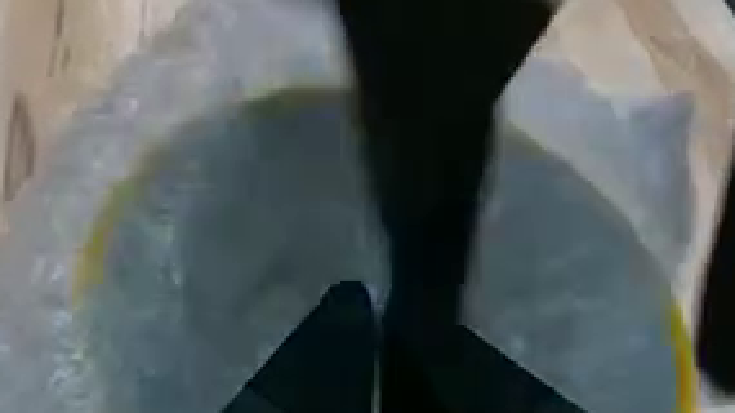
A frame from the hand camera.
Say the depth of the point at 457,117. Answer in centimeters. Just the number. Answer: 11
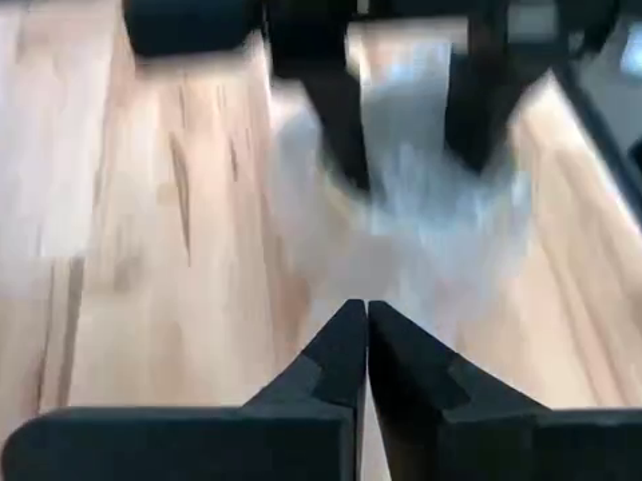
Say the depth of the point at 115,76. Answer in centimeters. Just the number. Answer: 37
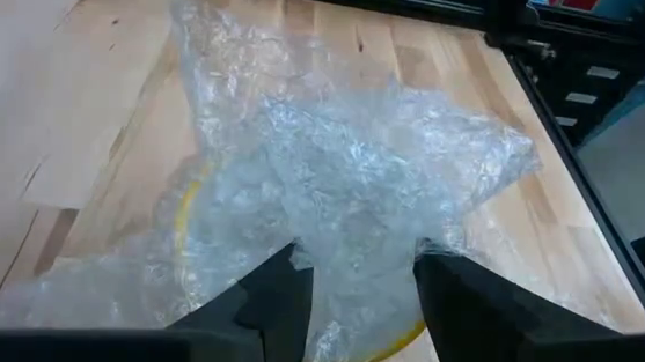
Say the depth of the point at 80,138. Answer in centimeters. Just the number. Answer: 24
